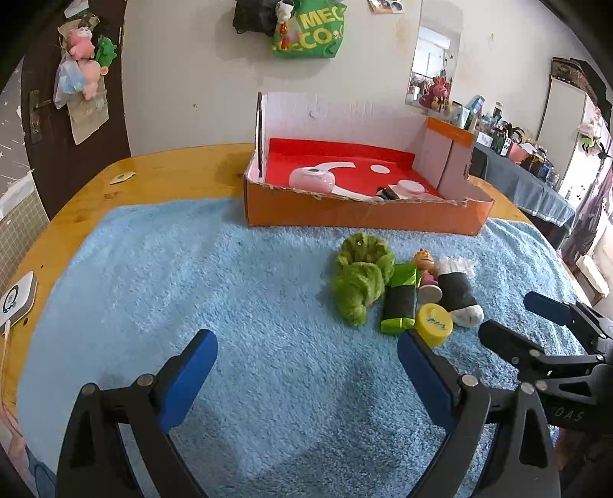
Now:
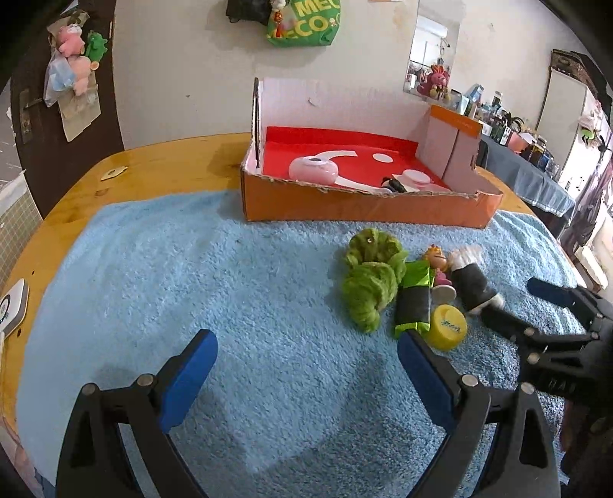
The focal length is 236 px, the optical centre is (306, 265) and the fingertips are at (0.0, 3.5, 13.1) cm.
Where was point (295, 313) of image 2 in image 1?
[289, 308]
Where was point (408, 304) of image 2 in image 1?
[396, 303]
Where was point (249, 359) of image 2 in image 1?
[245, 347]
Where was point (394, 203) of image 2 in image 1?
[385, 210]
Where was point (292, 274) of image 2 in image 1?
[287, 274]
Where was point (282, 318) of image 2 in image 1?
[277, 311]
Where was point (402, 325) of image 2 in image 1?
[388, 320]
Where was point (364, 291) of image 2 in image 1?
[352, 287]
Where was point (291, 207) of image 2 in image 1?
[289, 213]
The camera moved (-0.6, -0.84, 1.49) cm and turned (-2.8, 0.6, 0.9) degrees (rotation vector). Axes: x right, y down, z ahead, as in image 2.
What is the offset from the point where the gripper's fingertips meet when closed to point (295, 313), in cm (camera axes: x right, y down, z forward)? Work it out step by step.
Match in image 1: (289, 308)
Lens distortion: small
Without the rotation = (289, 308) rotated by (2.8, -0.6, -0.9) degrees = (287, 296)
Shift in y = 296 - 313 = -17 px
Pixels from centre = 296 - 265 = 31 px
Depth = (focal length * move down - pixels from centre * move ahead) / shift = (236 * (-0.84) - 31 * 1.49) / (-17) = (-198.24 - 46.19) / (-17) = -244.43 / (-17) = 14.4 cm
Right of the camera = (x - centre x) * depth / focal length = (295 - 306) * 14.4 / 236 = -0.7 cm
Down from the camera = (y - centre y) * depth / focal length = (313 - 265) * 14.4 / 236 = 2.9 cm
Offset = (right, down, depth) - fingertips = (-0.7, 2.9, 14.4) - (0.0, 3.5, 13.1) = (-0.7, -0.6, 1.3) cm
Is that point where the fingertips would close? maybe
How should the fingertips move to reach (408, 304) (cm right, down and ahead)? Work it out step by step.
Match in image 1: (396, 303)
Lens distortion: too large to triangulate
Depth by eye ~ 13.9 cm
Right of the camera ~ 6.5 cm
Down from the camera ~ 2.5 cm
Offset = (right, down, depth) - fingertips = (6.5, 2.5, 13.9) - (0.0, 3.5, 13.1) = (6.5, -1.0, 0.8) cm
Is that point where the fingertips would close? no
